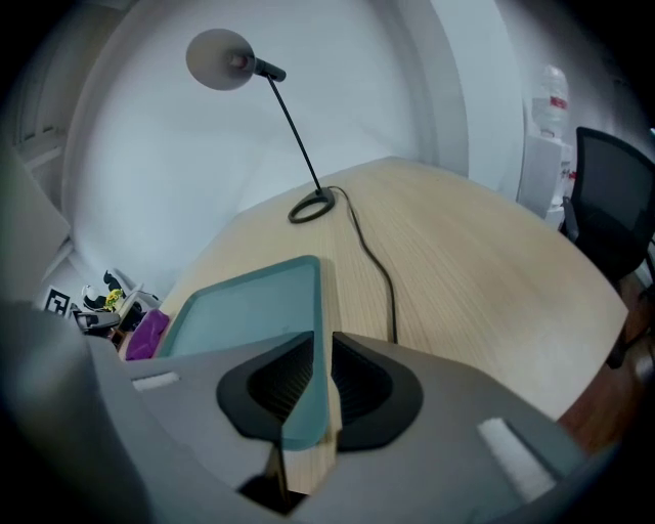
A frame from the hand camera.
**Question:** How far does the surface at (301, 122) lie from the point of view of this shot?
**Answer:** about 22.9in

**Question:** I'm checking: the surface at (344, 245) further than 15in from the camera? Reply YES or NO.
**Answer:** NO

**Question:** What depth would a depth sensor at the camera report for the surface at (247, 321)?
**Answer:** about 8.1in

**Question:** Say the depth of the surface at (390, 127).
**Answer:** about 23.2in

**Question:** I want the one farther from the camera, the surface at (391, 307) or the surface at (197, 263).
**Answer:** the surface at (197, 263)

**Question:** What depth would a depth sensor at the camera report for the surface at (200, 182)?
**Answer:** about 28.1in

